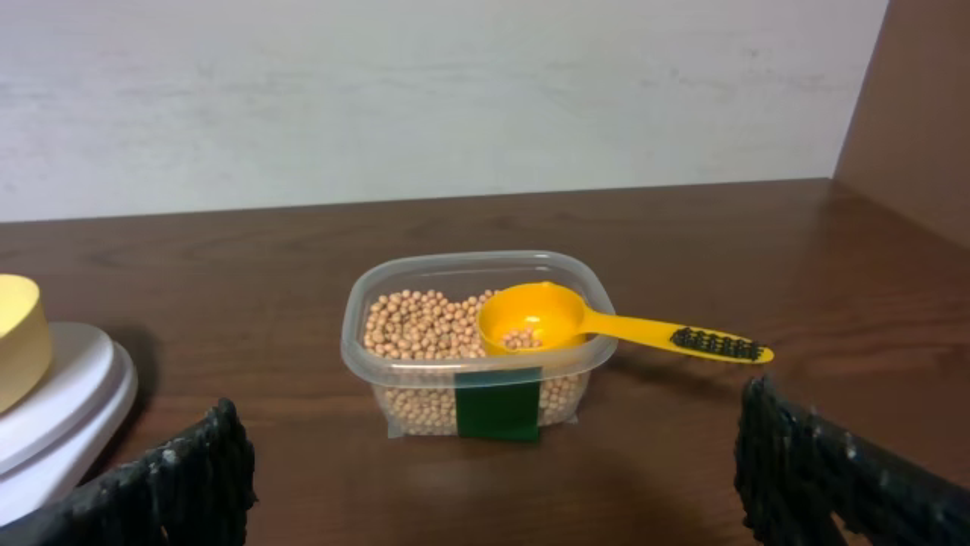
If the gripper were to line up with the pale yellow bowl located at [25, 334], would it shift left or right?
left
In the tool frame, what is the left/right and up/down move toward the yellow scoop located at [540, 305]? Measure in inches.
1.4in to the right / 3.0in down
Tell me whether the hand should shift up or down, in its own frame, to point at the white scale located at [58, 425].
down
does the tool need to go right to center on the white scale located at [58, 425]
no
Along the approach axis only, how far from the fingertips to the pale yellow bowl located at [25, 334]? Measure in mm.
~155mm
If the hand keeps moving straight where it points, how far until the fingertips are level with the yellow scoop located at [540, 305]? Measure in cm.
~20.0cm
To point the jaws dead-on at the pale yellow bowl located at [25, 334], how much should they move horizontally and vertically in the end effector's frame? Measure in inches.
9.9in to the left / 2.8in down
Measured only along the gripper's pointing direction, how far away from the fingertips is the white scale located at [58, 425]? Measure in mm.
~133mm
